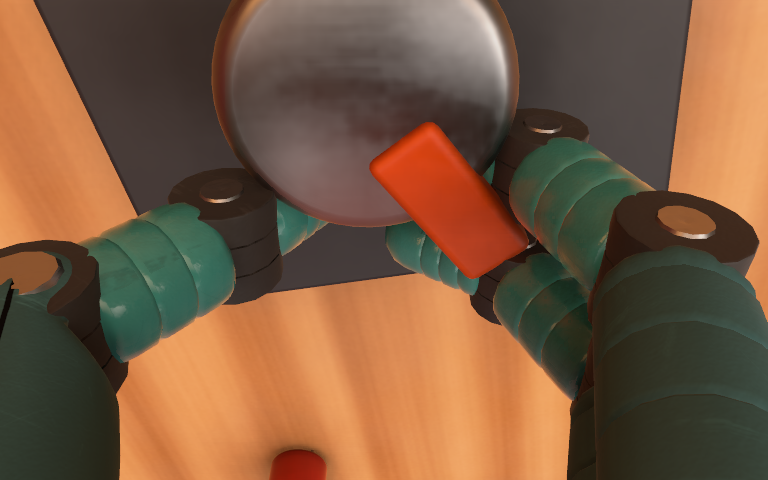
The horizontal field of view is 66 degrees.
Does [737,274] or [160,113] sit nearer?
[737,274]

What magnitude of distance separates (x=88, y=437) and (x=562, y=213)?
0.226ft

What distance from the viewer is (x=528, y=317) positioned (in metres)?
0.103

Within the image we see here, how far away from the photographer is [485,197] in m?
0.101

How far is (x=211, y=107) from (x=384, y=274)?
65mm

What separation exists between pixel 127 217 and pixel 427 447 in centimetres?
16.5

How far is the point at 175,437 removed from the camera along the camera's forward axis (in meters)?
0.265

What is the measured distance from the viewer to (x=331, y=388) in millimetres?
247

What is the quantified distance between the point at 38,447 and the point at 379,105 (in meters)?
0.064

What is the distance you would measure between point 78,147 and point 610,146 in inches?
6.12

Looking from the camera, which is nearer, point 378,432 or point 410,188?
point 410,188

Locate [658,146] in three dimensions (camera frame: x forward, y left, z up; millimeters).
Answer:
(146, -68, 23)

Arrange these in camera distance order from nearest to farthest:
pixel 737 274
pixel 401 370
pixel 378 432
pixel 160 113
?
pixel 737 274 → pixel 160 113 → pixel 401 370 → pixel 378 432

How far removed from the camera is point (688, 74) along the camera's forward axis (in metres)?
0.171

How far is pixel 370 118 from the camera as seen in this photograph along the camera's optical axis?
95mm

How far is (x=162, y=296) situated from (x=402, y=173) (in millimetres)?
43

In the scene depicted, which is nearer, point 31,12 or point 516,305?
point 516,305

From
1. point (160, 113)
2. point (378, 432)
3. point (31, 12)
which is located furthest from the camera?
point (378, 432)

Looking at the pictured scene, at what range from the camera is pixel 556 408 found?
0.839 ft

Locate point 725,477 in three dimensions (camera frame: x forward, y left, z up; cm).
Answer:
(4.6, -2.6, -1.8)

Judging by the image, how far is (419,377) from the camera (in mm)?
244

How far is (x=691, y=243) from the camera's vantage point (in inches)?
2.86

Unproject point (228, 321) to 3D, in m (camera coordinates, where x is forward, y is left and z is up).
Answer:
(0.225, 0.059, -0.031)
